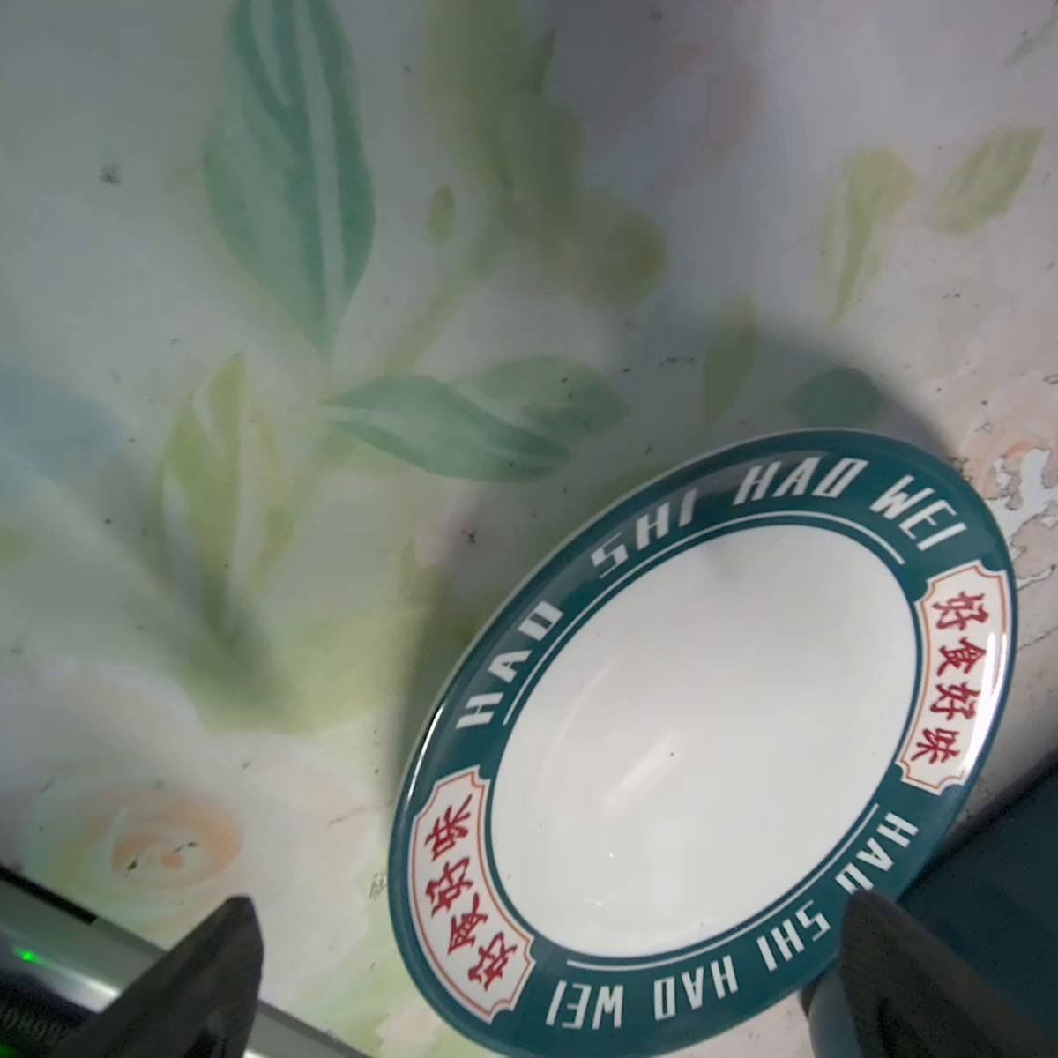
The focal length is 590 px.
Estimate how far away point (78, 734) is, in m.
0.111
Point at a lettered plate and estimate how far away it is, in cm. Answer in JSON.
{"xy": [714, 721], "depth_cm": 15.7}
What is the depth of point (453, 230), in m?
0.100
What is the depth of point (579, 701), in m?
0.139
